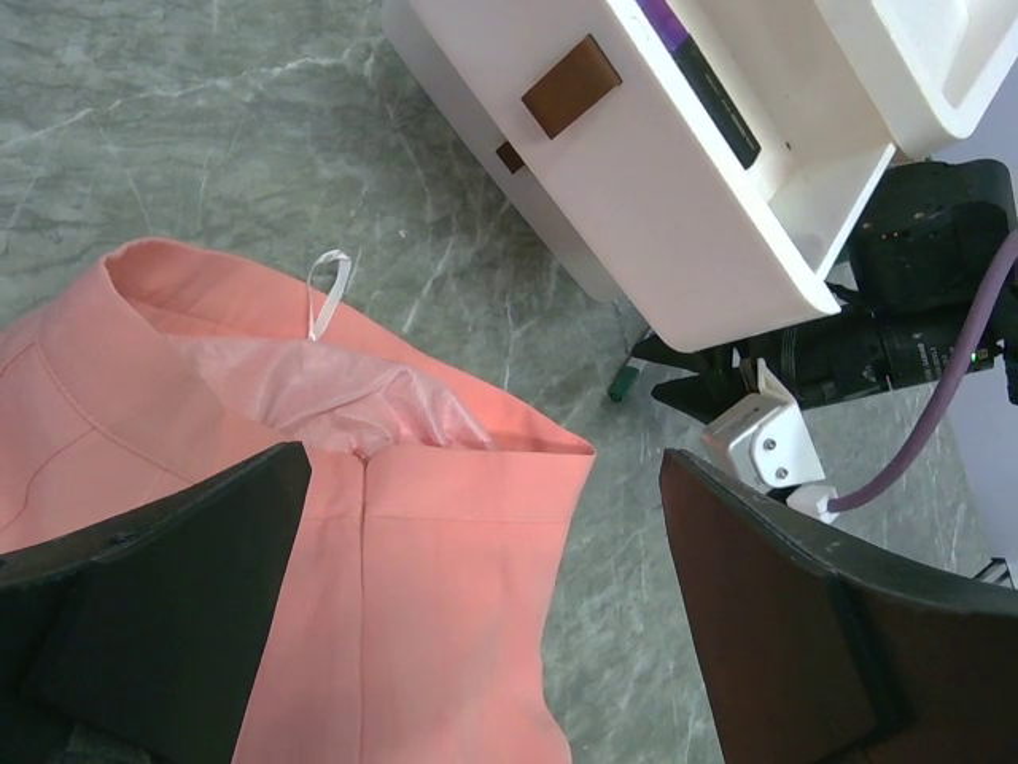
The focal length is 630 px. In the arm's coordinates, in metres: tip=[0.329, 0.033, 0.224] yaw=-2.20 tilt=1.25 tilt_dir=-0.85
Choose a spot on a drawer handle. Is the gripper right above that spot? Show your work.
Drawer handle: pixel (584, 75)
Where the gripper would land: (270, 520)
Gap right in the picture: about 0.046 m
Gap up in the picture: about 0.148 m
Picture right, in the arm's axes = (cos(yaw), sin(yaw)) = (cos(-2.20), sin(-2.20)) = (-0.589, -0.808)
Picture up, in the arm's axes = (-sin(yaw), cos(yaw)) = (0.808, -0.589)
Move = gap right * picture right + gap up * picture up = 0.046 * (-0.589, -0.808) + 0.148 * (0.808, -0.589) = (0.092, -0.124) m
Target = tip + move = (0.329, 0.033) + (0.092, -0.124) = (0.421, -0.091) m
Length of the move = sqrt(0.092^2 + (-0.124)^2) = 0.154 m
Lined up (within 0.02 m)? 0.154 >= 0.02, so no
